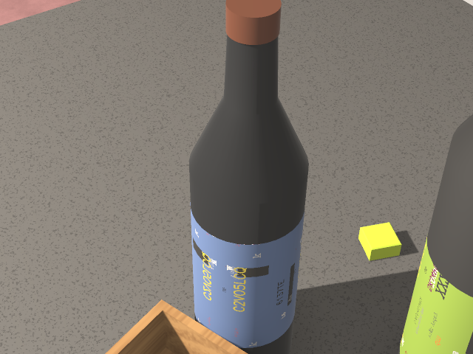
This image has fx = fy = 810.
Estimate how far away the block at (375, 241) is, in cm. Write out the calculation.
True span ≈ 3.2 cm
Opposite edges: (361, 244), (397, 237)
Span in pixels = √((397 - 361)² + (244 - 237)²) = 37 px
Distance from the camera = focal length × true span / span in pixels = 810 × 3.2 / 37 = 70.1 cm
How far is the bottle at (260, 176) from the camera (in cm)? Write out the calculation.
True span ≈ 7.3 cm
Opposite edges: (189, 176), (307, 176)
Span in pixels = 307 - 189 = 118 px
Distance from the camera = focal length × true span / span in pixels = 810 × 7.3 / 118 = 50.1 cm
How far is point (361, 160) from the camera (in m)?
0.799
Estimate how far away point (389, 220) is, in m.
0.738
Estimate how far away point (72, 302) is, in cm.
66.6
